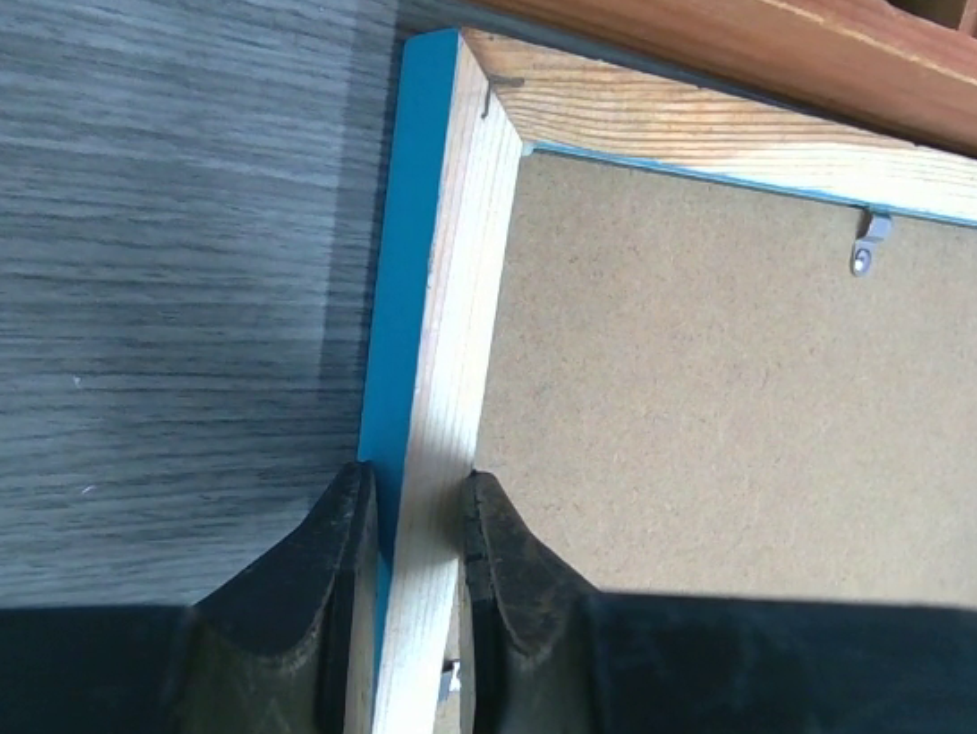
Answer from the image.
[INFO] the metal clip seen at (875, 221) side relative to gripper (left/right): right
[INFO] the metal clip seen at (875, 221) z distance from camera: 191 millimeters
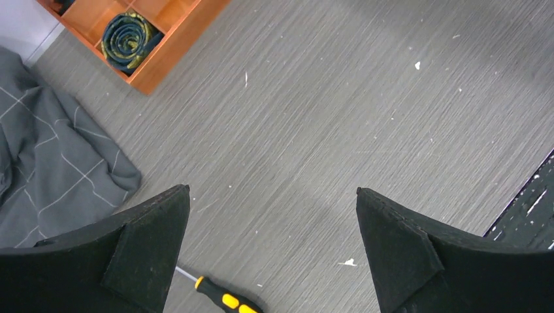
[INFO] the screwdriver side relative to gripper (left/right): left
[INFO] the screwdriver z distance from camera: 350 millimeters
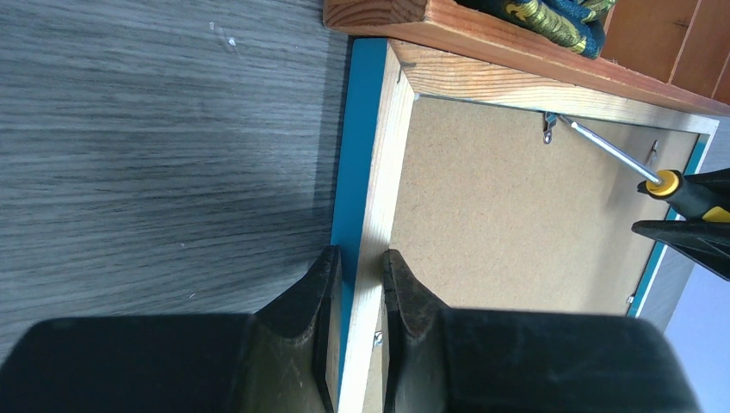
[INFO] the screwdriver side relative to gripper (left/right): right
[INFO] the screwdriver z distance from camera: 246 millimeters
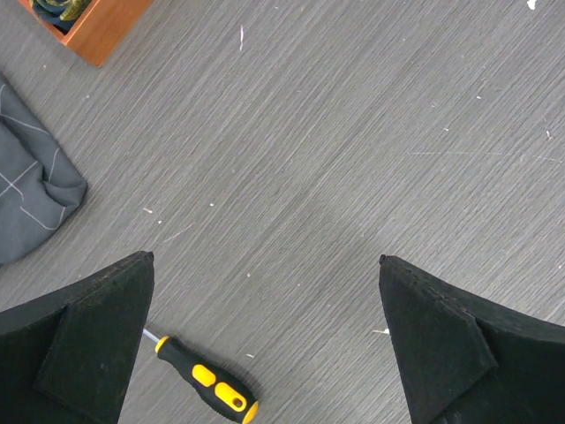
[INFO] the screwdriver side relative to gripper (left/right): left
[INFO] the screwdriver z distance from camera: 306 millimeters
